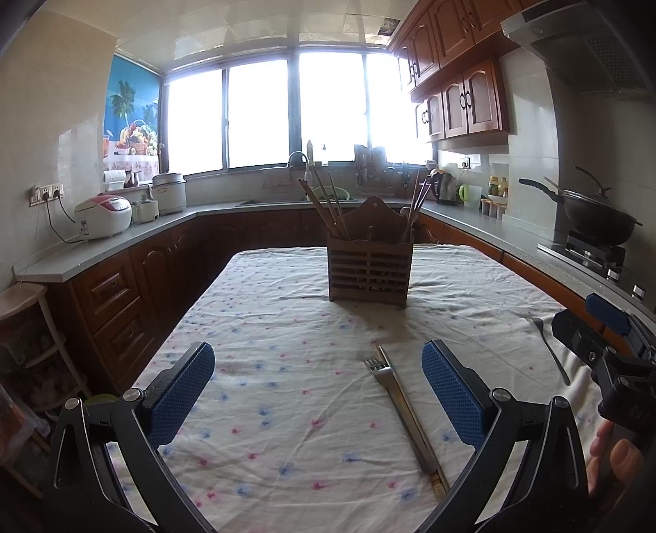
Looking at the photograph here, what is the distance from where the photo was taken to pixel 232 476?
15.4 centimetres

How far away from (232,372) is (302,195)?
1869 millimetres

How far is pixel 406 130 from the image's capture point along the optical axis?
6.527 feet

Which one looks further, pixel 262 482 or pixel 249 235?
pixel 249 235

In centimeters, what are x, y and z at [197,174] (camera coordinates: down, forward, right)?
(-89.2, 207.6, -110.8)

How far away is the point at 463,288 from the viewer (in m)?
0.477

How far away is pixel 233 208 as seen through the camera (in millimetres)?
1540

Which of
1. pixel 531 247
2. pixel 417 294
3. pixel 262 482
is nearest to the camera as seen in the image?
pixel 262 482

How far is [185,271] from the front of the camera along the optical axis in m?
1.431

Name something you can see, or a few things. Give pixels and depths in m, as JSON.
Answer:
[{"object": "wooden utensil holder", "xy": [369, 269], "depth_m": 0.423}, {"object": "fork", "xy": [380, 371], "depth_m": 0.261}, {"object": "flowered tablecloth", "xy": [287, 369], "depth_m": 0.295}]

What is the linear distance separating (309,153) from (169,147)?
1462mm

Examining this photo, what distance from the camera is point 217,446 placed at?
0.183 metres

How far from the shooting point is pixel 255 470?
0.537ft

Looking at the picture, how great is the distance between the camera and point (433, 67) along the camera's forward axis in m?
1.079

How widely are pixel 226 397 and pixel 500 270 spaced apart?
69.3 cm

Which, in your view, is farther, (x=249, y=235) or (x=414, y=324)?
(x=249, y=235)

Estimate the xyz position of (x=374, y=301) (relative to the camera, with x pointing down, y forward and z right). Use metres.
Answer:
(0.057, 0.443, 0.105)

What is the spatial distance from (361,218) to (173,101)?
264.5cm
